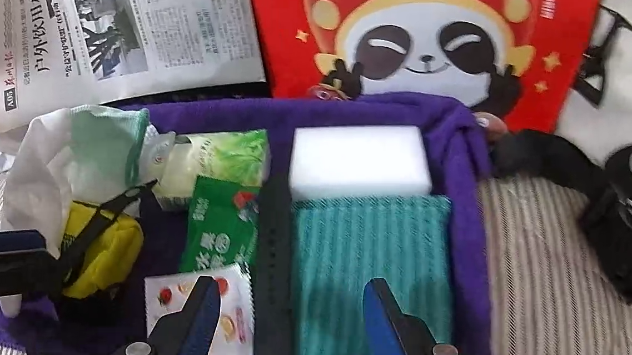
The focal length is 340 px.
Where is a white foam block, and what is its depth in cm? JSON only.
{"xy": [359, 161], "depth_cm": 19.6}
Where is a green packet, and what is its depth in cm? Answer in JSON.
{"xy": [222, 231], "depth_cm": 19.5}
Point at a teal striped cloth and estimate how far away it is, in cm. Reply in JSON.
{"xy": [369, 264], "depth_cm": 16.3}
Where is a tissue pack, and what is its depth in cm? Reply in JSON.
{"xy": [219, 153], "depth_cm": 22.4}
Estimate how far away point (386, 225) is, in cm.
17.4
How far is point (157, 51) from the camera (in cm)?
23.5
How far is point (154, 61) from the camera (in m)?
0.240
